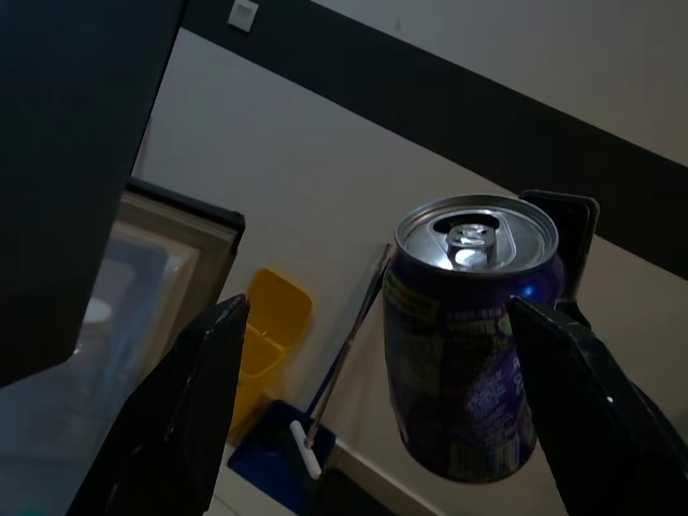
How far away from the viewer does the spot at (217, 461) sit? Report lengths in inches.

roughly 3.4 inches

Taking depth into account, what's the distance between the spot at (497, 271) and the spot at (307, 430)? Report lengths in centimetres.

roughly 111.9 centimetres

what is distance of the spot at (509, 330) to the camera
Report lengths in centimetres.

roughly 12.2 centimetres

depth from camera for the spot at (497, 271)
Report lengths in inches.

roughly 4.8 inches

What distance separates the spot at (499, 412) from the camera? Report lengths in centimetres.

roughly 12.9 centimetres

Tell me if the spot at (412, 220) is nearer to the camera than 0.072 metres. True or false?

false

